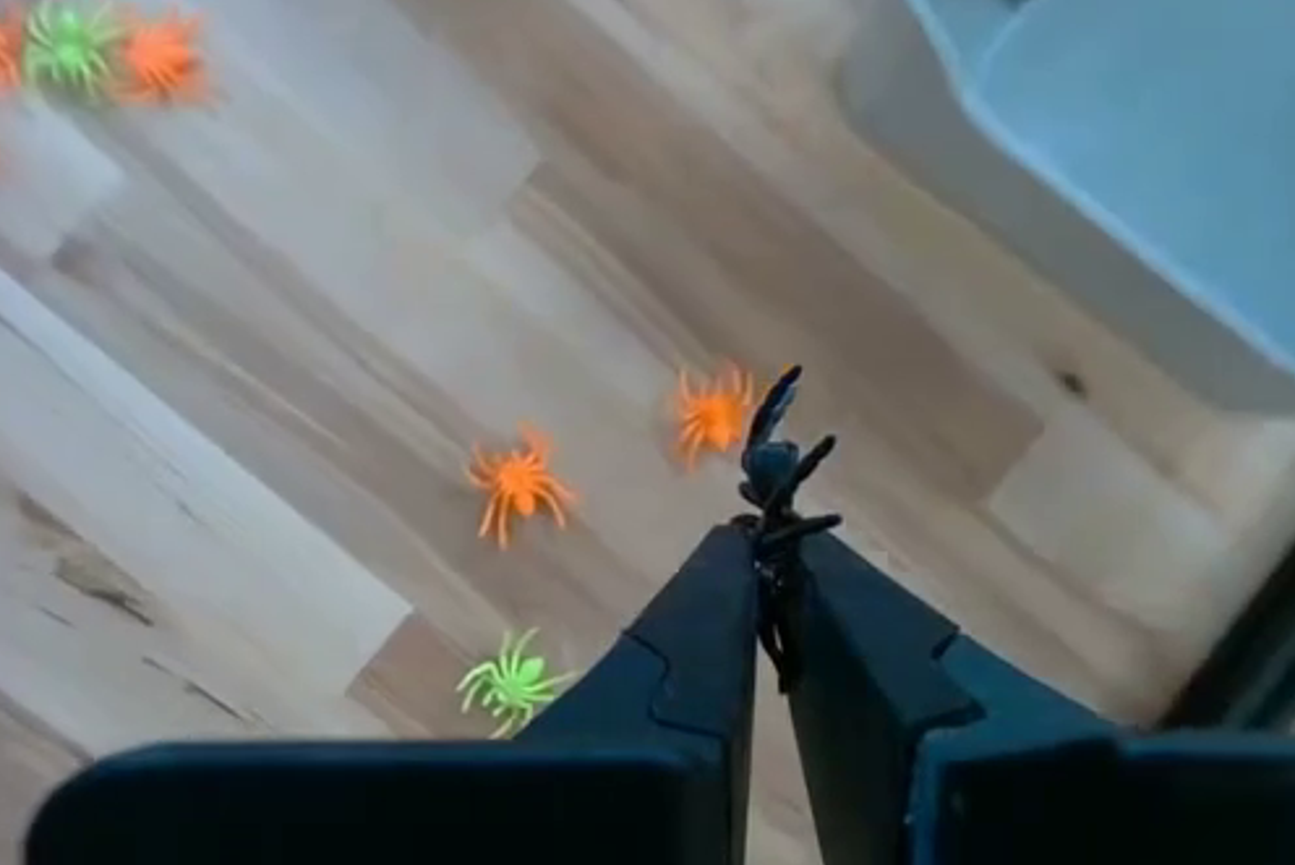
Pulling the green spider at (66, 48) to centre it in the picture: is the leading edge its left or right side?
right
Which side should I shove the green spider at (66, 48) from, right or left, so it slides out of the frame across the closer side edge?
right
